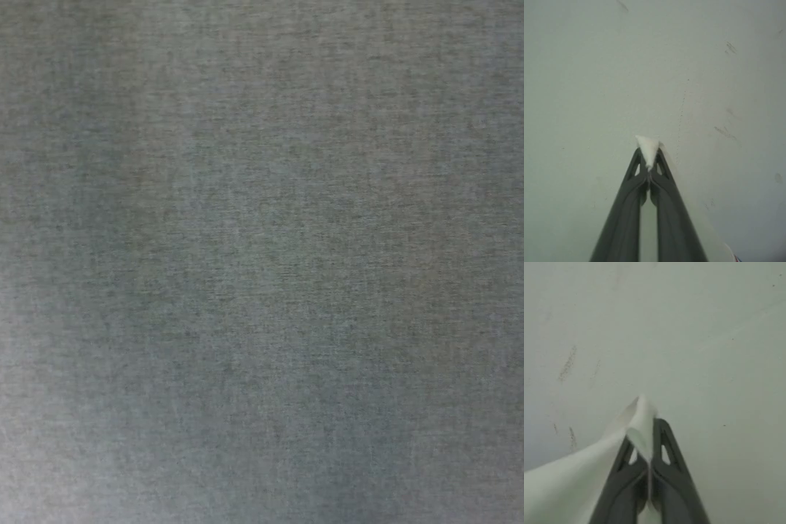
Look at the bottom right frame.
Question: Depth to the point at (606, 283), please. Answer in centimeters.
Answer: Approx. 16.6 cm

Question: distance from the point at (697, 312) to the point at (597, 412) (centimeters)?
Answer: Approx. 9.3 cm

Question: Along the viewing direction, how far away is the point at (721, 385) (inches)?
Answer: Approx. 6.9 in

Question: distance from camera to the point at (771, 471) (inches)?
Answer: Approx. 7.4 in

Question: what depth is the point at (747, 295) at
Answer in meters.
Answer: Approx. 0.155 m

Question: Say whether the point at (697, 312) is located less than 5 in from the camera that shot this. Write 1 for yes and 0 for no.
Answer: 0

